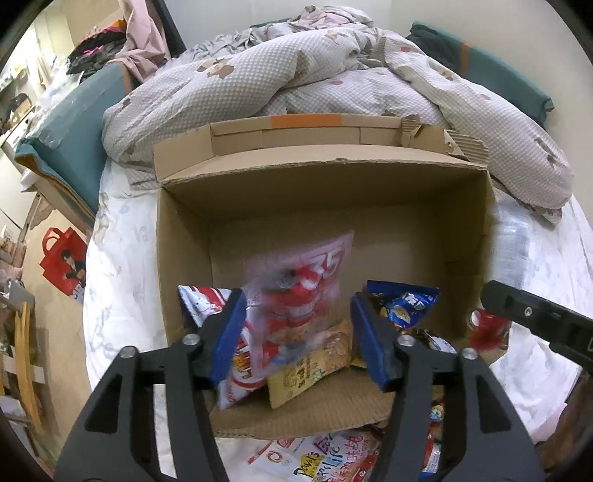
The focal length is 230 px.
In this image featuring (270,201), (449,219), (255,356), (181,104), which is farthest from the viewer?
(181,104)

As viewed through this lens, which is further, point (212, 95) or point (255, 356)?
point (212, 95)

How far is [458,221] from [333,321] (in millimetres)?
174

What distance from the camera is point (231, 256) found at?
0.224m

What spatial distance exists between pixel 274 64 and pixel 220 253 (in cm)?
29.3

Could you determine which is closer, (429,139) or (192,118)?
(429,139)

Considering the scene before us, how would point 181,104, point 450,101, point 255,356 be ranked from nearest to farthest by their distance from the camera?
point 255,356
point 181,104
point 450,101

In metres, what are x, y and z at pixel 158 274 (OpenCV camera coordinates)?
(-0.086, 0.022, 0.120)

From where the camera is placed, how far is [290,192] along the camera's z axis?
179mm

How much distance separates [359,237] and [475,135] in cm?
31.1

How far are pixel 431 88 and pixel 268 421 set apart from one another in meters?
0.557

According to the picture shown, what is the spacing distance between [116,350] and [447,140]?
1.588 feet

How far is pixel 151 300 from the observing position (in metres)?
0.240

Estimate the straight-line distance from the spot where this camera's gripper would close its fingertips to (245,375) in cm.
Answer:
7.3

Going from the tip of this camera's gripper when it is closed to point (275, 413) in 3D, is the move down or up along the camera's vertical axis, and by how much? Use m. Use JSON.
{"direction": "down", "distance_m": 0.100}

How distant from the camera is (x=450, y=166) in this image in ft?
0.491

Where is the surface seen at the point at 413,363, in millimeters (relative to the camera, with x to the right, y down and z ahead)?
(38, 41, 60)

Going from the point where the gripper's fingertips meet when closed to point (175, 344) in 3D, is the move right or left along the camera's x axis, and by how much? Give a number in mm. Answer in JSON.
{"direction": "left", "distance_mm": 44}

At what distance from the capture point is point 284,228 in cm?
23.2

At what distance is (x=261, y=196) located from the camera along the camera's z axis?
179 mm

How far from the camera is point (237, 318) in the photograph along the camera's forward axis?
97 mm

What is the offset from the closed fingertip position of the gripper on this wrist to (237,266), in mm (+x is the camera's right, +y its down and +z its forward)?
(-60, -6, 92)

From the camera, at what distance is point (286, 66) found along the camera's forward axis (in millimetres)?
288

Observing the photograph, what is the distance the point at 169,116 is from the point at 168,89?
0.115m

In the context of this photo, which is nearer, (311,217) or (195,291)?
(195,291)

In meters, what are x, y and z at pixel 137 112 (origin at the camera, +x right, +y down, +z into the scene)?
(-0.300, -0.235, 0.299)

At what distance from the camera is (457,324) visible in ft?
0.683
